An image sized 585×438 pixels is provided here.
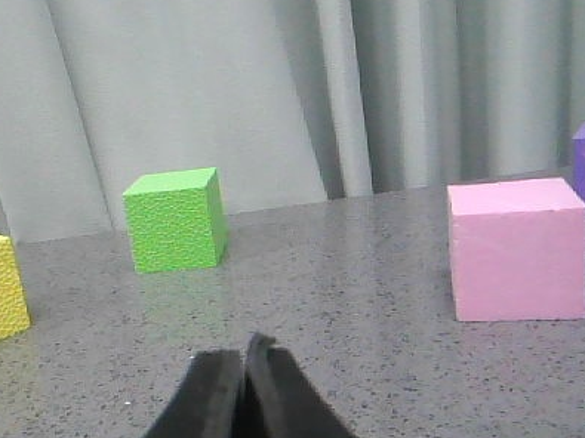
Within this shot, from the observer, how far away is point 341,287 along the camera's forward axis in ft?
1.484

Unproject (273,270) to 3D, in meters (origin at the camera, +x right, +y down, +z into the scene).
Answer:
(-0.013, 0.035, 0.497)

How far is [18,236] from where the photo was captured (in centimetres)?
62.2

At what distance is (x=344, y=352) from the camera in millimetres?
369

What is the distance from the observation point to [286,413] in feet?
0.307

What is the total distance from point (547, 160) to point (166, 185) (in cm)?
36.7

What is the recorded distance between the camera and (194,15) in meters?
0.607

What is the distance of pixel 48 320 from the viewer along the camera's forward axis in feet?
1.479

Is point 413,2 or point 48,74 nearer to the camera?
point 48,74

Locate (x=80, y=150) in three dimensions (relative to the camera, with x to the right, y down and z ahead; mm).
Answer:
(-182, -59, 613)

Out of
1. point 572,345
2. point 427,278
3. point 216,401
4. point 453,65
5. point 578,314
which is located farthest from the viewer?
point 453,65

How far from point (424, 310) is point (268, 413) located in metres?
0.325

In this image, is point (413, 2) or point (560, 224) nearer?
point (560, 224)

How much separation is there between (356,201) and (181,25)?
0.697ft

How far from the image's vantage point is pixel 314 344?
1.253 ft

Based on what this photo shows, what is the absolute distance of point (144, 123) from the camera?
24.72 inches

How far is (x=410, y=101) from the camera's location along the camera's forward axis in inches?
25.85

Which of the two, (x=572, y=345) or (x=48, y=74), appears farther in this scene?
(x=48, y=74)

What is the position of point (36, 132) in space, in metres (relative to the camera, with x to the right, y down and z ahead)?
(-0.214, -0.072, 0.596)

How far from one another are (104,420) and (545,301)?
226mm

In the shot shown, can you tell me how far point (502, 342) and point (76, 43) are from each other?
0.431 metres

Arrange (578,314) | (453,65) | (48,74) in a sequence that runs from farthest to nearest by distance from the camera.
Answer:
(453,65), (48,74), (578,314)

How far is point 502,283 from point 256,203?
0.306m
